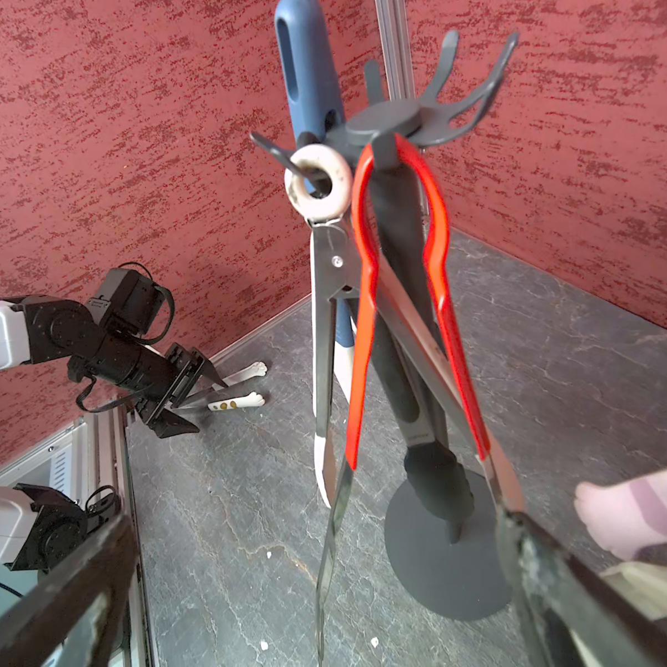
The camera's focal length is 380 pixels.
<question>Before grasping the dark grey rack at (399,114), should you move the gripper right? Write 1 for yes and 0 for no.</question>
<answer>1</answer>
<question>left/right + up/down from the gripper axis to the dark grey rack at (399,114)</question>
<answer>right by 29mm; up by 91mm</answer>
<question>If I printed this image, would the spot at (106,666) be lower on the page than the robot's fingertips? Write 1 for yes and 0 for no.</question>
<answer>1</answer>
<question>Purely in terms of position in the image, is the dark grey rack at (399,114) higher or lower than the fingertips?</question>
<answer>higher</answer>
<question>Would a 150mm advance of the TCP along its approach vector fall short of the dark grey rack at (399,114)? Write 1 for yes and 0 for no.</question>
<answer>0</answer>
